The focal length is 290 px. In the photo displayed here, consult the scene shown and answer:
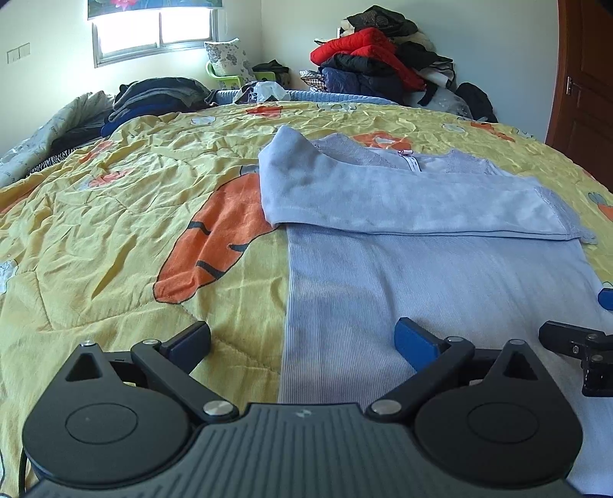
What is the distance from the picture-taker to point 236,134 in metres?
0.457

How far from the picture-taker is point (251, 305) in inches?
6.35

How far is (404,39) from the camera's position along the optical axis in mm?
1337

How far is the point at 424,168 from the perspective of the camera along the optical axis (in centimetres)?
32.4

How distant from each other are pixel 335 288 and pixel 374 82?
1519 mm

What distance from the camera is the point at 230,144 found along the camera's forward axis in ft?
1.255

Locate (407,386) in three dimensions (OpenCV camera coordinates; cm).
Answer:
(2.7, 3.4, 6.5)

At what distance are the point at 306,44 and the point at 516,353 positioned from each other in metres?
2.737

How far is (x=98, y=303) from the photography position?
0.156 m

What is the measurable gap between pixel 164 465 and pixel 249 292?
13.3 centimetres

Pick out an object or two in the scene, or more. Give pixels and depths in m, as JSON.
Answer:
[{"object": "yellow quilt", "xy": [114, 238], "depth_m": 0.214}]

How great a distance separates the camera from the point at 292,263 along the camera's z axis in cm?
18.5

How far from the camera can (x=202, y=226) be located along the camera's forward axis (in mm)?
223

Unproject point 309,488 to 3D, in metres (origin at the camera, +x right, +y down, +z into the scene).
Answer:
(0.001, 0.039, 0.036)

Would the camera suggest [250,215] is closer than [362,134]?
Yes

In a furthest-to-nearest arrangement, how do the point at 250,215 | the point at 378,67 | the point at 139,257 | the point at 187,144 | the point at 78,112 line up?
1. the point at 378,67
2. the point at 78,112
3. the point at 187,144
4. the point at 250,215
5. the point at 139,257

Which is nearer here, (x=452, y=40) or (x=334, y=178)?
(x=334, y=178)
